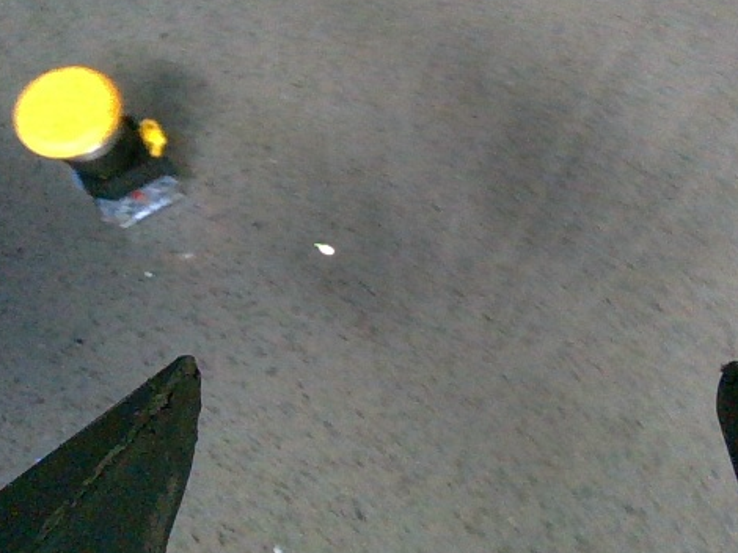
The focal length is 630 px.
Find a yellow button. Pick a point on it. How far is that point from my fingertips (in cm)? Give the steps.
Where the fingertips would meet: at (457, 379), depth ≈ 10.0 cm
Yellow button: at (68, 112), depth ≈ 21.1 cm
Ahead = object depth − fingertip depth = 21.1 − 10.0 = 11.1 cm
Right of the fingertips ≈ -12.4 cm
Down from the fingertips ≈ -6.5 cm
Total distance = √(ahead² + right² + down²) = √(11.1² + (-12.4)² + (-6.5)²) = 17.9 cm
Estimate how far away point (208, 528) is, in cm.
23.0
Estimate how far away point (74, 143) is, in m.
0.208
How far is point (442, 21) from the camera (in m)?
0.320
